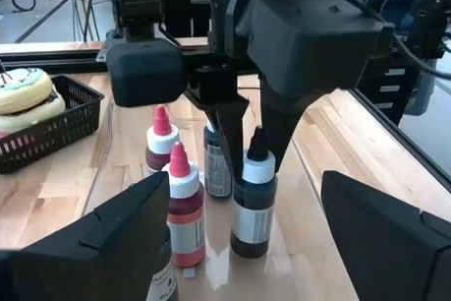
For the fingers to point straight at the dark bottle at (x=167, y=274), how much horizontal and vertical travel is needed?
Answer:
I'd say 1.8 inches left and 4.4 inches down.
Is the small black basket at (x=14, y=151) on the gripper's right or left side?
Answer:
Left for the small black basket at (x=14, y=151).
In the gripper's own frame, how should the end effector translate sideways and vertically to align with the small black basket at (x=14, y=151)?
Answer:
The gripper should go 9.6 inches left and 3.7 inches down.
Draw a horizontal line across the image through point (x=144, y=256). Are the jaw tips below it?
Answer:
No.
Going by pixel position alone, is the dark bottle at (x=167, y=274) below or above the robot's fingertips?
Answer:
The dark bottle at (x=167, y=274) appears below the robot's fingertips in the camera image.
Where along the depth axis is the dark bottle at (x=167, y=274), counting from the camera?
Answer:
Close to 8.4 inches.
